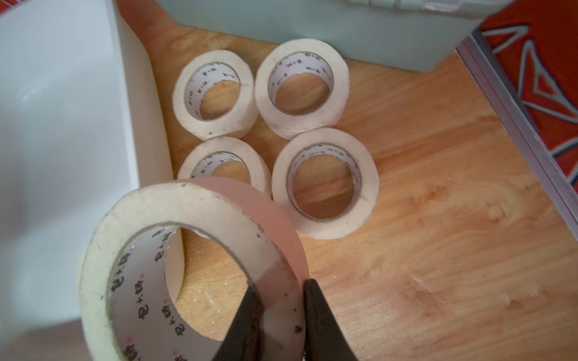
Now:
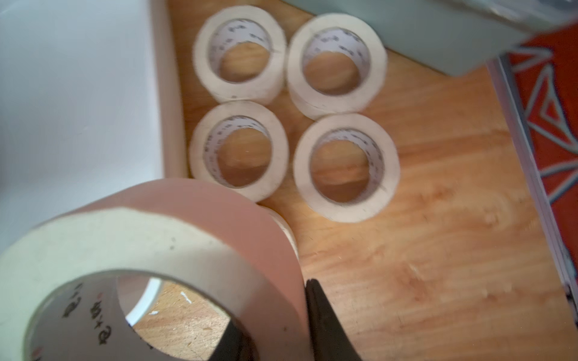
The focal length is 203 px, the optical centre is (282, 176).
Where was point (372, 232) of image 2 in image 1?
[366, 244]
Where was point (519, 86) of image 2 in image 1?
[503, 67]
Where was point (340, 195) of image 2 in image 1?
[327, 211]
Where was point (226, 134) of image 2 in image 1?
[210, 171]
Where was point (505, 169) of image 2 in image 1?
[501, 156]
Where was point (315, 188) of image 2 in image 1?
[295, 208]
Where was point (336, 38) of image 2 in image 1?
[300, 61]
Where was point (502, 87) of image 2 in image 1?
[482, 72]
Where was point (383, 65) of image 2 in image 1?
[346, 77]
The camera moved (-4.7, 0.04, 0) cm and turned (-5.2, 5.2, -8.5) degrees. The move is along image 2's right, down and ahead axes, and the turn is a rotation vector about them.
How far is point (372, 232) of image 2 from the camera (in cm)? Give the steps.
Match in image 1: (366, 244)
Lens distortion: small
Corrected for the turn = (366, 244) rotated by (5.2, -5.2, 8.5) degrees = (334, 232)
Disparity in x = 334 − 372 = -38 px
Pixels from centre = 334 − 282 = 52 px
Depth = (focal length × move right − pixels from centre × move ahead) ÷ disparity = (203 × (-4.7) − 52 × 0) ÷ (-38) = (-954.1 − 0) ÷ (-38) = -954.1 ÷ (-38) = 25.1 cm
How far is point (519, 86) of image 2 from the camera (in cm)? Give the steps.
Match in image 1: (503, 67)
Lens distortion: small, but non-square pixels can throw off triangulation
Estimated depth ≈ 29.9 cm
